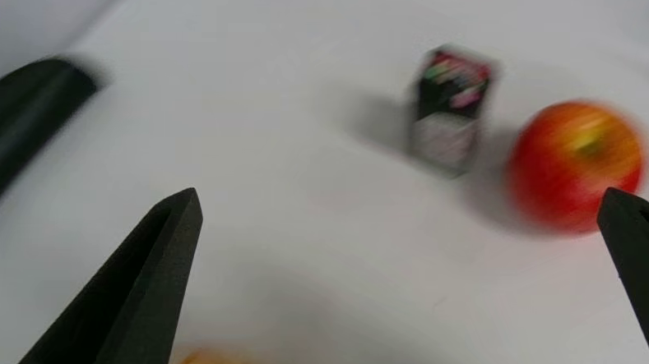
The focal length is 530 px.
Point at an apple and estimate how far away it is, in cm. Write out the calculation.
Pixel: (577, 158)
Opposite edges: (552, 227), (601, 104)
Size in pixels = sqrt((601 - 552)^2 + (227 - 104)^2) = 132 px
Real size: about 7.8 cm
Depth = focal length * real size / size in pixels = 530 * 7.8 / 132 = 31.3 cm
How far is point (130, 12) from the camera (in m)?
0.472
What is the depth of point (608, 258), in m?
0.342
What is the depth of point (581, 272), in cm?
34.0
